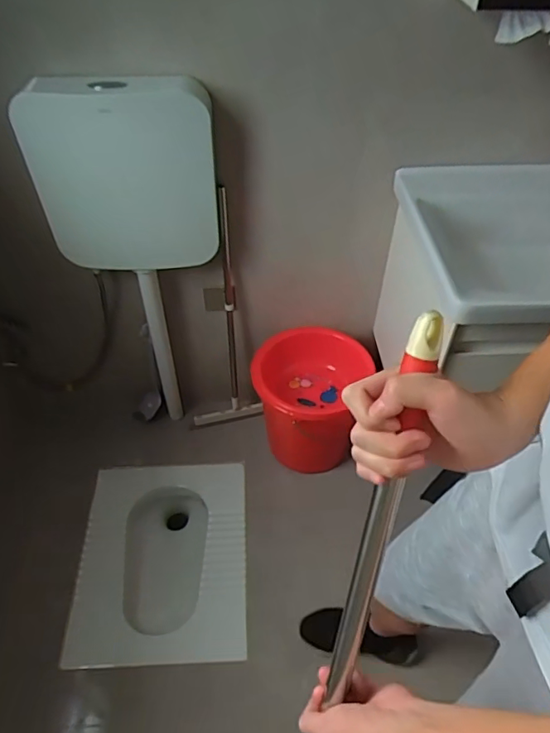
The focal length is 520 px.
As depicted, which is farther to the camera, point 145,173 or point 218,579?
point 218,579

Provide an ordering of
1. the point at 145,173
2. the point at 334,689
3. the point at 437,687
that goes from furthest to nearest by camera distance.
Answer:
the point at 437,687 > the point at 145,173 > the point at 334,689

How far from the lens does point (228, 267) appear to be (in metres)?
1.391

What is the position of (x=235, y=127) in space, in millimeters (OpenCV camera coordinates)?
(-85, -514, 1112)

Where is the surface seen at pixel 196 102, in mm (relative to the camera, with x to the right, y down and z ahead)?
(-153, -519, 1014)

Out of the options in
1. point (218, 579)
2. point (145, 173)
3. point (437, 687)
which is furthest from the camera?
point (218, 579)

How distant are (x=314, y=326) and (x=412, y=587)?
3.110 feet

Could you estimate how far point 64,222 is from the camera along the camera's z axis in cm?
118.4

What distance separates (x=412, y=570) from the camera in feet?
2.376

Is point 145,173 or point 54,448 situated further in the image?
point 54,448

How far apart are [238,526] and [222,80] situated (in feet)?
3.839

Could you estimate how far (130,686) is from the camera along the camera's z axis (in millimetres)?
1175

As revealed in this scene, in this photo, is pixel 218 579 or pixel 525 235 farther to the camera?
pixel 218 579

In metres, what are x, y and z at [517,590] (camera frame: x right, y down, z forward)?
(0.220, 0.203, 0.469)

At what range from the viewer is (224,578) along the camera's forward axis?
1.440m

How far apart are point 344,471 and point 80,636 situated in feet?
2.758

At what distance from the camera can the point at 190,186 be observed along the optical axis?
1167 millimetres

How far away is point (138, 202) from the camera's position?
116.7 cm

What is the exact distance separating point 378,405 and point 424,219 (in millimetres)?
879

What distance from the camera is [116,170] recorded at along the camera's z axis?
1.100 meters

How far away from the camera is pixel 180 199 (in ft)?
3.890

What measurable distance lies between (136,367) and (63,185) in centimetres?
63.9

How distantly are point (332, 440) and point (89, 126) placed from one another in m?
0.910
